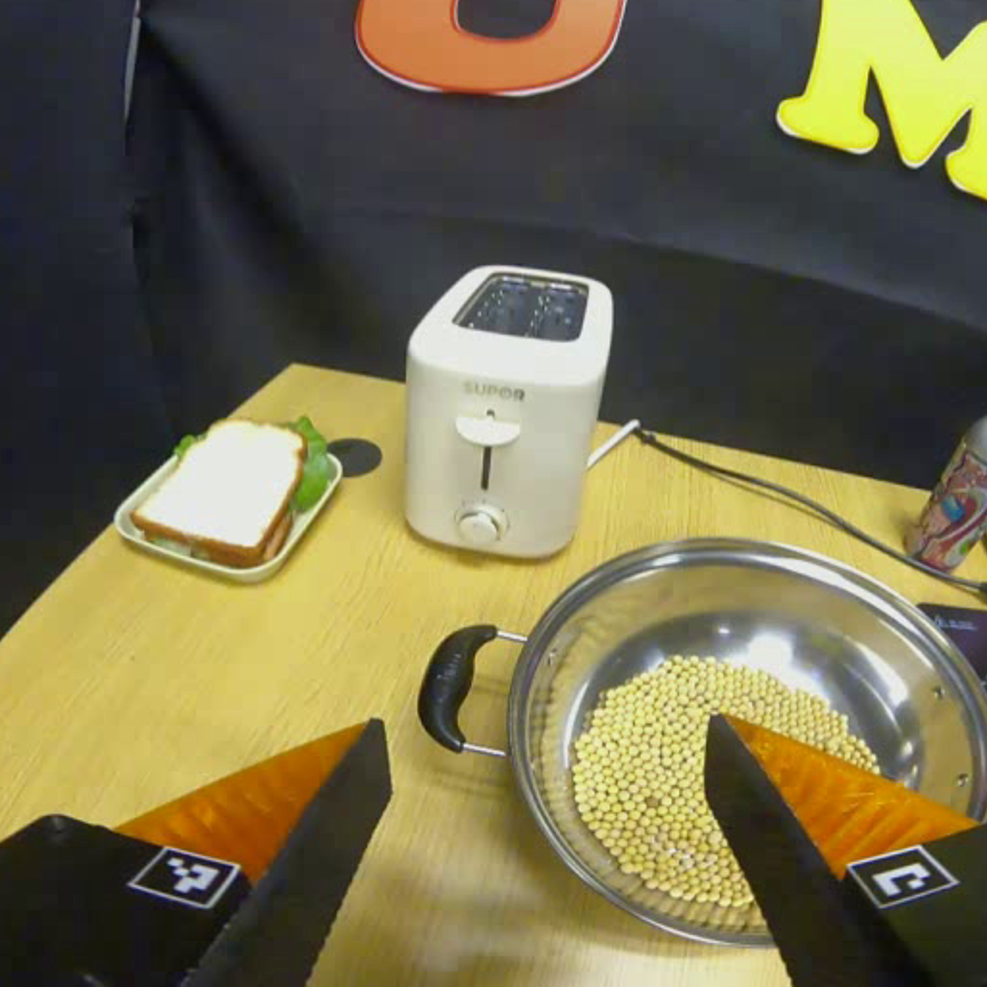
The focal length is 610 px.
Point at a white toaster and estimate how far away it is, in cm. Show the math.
Location: (510, 341)
Endpoints: (406, 393), (594, 424)
Apparent size = √((594 - 406)² + (424 - 393)²) = 191 px
True size ≈ 11.1 cm
Distance = focal length · true size / apparent size = 610 · 11.1 / 191 = 35.5 cm
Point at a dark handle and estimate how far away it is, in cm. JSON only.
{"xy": [451, 662], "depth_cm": 26.3}
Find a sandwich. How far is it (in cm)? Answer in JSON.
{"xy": [253, 470], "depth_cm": 38.9}
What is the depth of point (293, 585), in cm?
36.0
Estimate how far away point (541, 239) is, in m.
0.581
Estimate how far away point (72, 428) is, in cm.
52.9
